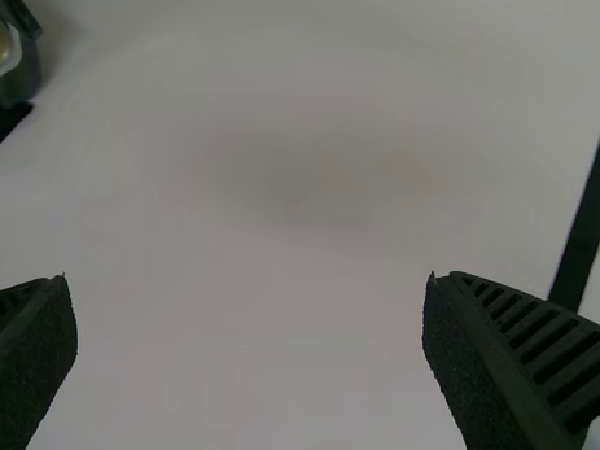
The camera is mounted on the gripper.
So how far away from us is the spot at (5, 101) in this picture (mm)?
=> Somewhere near 361 mm.
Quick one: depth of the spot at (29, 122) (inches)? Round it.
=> The camera is 14 in from the spot at (29, 122).
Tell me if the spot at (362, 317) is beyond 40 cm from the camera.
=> No.
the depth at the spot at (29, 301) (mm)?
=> 99 mm from the camera.
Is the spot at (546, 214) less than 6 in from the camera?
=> No.
